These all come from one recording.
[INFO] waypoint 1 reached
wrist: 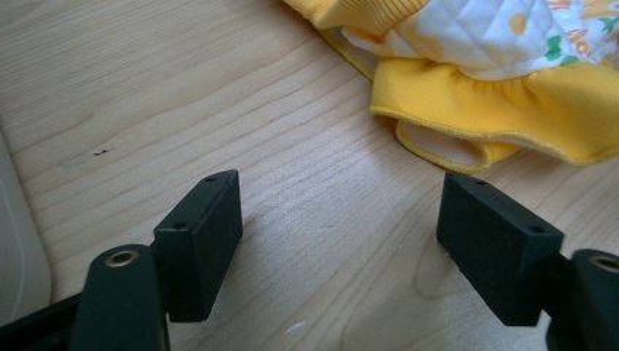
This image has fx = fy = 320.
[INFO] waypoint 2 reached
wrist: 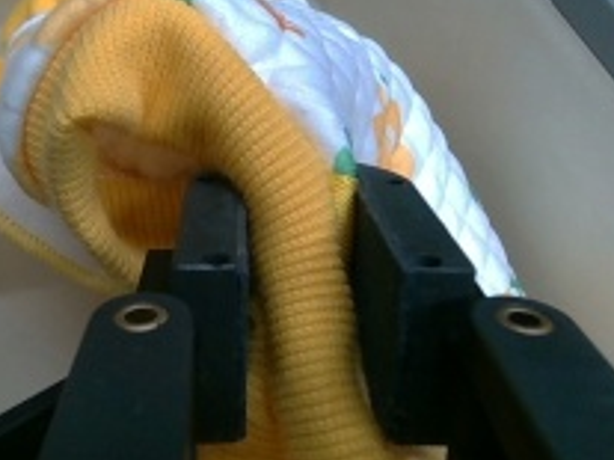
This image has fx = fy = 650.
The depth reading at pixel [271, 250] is 8.8 cm.
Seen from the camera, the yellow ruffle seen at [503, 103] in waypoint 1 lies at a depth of 11.5 cm.
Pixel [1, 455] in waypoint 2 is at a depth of 6.2 cm.
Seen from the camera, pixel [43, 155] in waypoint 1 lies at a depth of 12.0 cm.
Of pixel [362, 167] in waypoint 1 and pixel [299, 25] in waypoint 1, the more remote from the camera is pixel [299, 25] in waypoint 1.
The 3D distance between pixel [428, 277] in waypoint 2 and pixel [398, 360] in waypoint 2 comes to 1.1 cm.
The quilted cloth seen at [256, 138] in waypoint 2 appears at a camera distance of 8.5 cm.
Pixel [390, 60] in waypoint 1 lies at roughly 11.9 cm from the camera.
